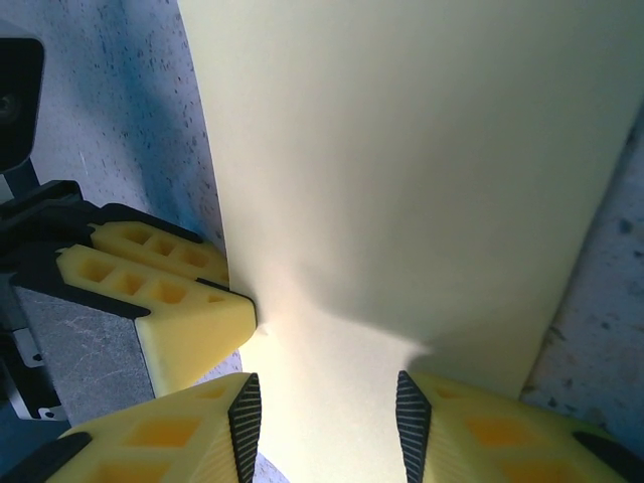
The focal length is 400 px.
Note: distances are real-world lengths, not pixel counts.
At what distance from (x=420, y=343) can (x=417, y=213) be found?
0.030 m

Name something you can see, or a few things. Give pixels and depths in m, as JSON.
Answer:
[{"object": "flat sheet", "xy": [401, 171], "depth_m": 0.076}]

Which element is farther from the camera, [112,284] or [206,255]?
[206,255]

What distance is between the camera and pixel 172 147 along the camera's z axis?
156 mm

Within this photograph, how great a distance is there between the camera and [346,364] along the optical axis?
11.3cm

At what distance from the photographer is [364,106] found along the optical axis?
78 millimetres

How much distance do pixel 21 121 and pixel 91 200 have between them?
0.687ft

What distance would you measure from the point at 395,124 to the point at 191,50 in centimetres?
8.0

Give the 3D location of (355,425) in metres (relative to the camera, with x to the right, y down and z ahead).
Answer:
(0.010, 0.055, 0.121)

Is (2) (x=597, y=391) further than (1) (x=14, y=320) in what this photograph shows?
No

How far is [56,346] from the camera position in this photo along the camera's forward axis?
11.5 centimetres

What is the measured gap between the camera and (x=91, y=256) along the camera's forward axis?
124mm

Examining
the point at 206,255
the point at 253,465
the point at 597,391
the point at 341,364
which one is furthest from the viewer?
the point at 206,255

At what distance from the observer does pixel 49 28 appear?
9.43 inches

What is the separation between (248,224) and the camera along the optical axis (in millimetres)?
127

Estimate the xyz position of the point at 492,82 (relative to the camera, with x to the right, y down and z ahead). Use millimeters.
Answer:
(25, -24, 58)

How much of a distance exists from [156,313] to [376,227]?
70 millimetres

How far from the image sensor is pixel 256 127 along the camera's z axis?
0.108m
